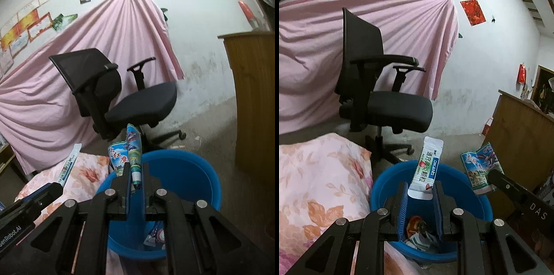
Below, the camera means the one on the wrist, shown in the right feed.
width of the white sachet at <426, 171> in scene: 0.8 inches.
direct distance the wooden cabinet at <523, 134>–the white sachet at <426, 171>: 23.7 inches.
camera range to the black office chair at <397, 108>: 21.3 inches.
